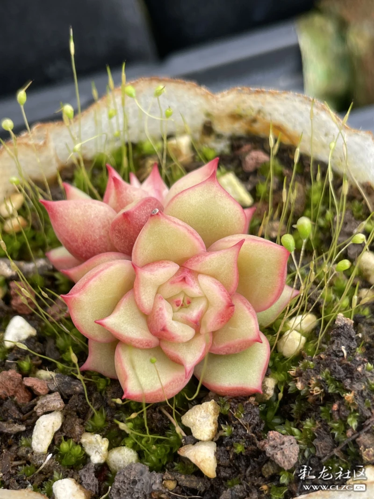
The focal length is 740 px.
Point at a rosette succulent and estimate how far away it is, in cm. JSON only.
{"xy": [169, 283], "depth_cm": 8.1}
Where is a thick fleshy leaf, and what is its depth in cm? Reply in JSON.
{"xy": [208, 210], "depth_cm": 8.5}
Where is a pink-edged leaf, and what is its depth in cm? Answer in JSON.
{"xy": [99, 297], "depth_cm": 8.2}
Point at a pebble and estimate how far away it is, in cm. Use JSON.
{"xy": [45, 431], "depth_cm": 8.4}
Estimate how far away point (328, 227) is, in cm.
9.7
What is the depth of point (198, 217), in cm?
8.5
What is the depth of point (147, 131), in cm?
10.8
